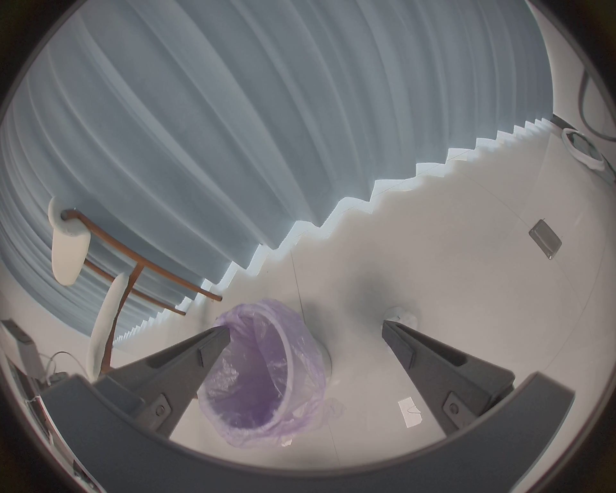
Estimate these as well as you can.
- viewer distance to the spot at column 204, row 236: 53.0 centimetres
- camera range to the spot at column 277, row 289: 58.5 centimetres
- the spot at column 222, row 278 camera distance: 75.2 centimetres
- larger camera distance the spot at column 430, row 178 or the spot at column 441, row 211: the spot at column 430, row 178
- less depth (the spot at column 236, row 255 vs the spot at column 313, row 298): the spot at column 313, row 298
